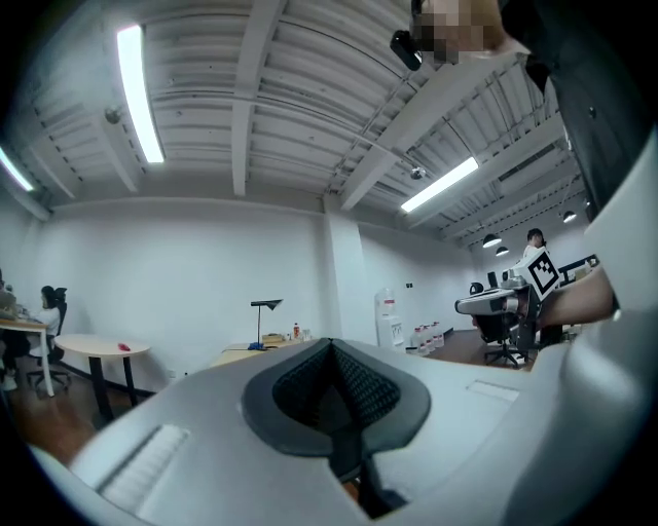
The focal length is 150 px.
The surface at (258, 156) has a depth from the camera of 67in.
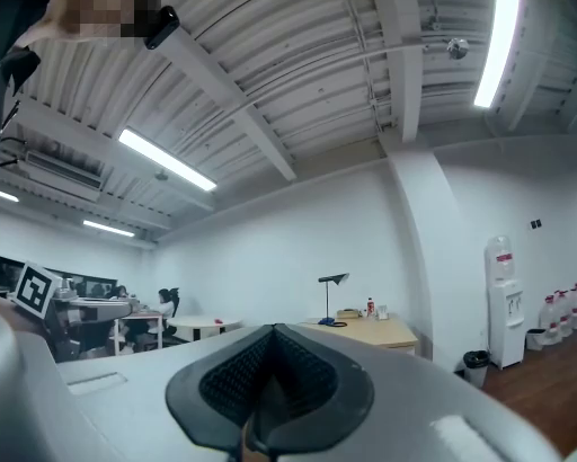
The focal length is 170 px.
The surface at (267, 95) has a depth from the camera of 48in.
